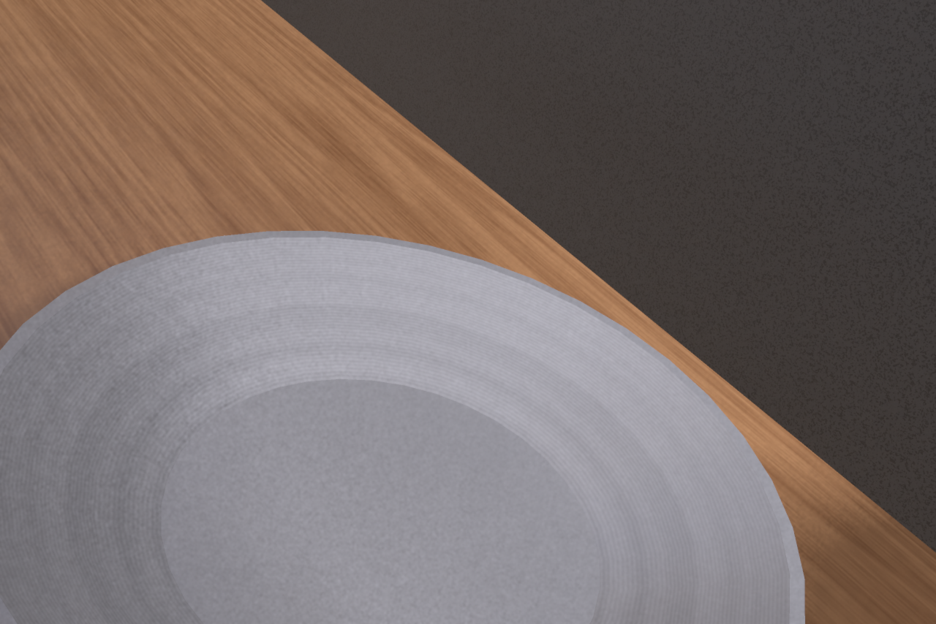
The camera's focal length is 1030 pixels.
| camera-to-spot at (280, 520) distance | 20.7cm |
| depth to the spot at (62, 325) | 21.1cm |
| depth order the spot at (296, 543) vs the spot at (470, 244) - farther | The spot at (470, 244) |
